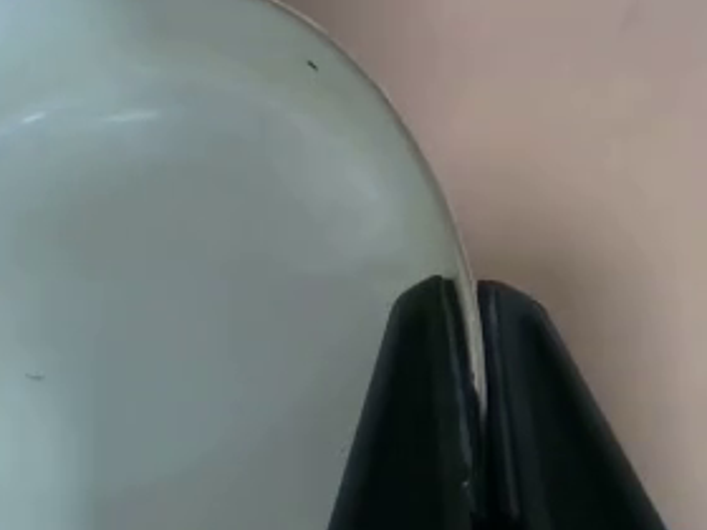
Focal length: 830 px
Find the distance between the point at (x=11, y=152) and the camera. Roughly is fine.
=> 165 millimetres
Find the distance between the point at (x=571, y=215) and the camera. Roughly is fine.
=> 147 millimetres
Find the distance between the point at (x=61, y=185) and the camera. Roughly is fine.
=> 161 millimetres
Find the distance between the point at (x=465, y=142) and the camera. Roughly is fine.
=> 157 millimetres
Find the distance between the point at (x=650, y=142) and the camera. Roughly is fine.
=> 148 millimetres
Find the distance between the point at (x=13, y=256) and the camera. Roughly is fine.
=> 162 millimetres
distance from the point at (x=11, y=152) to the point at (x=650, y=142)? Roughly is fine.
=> 119 millimetres
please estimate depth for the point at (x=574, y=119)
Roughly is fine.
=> 153 millimetres
